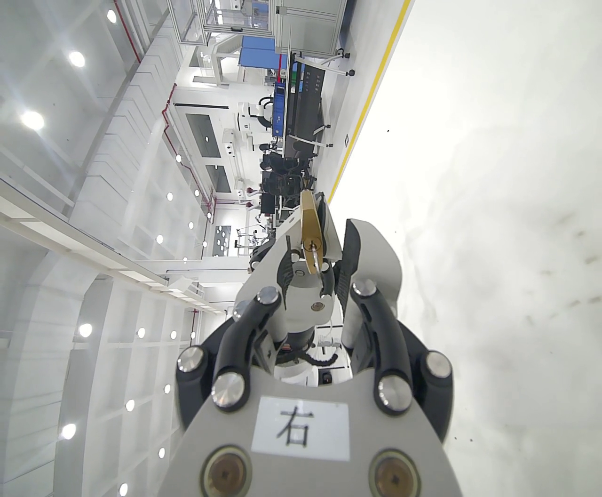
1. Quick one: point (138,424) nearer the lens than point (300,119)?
Nope
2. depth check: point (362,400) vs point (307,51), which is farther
Point (307,51)
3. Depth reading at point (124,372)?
451cm
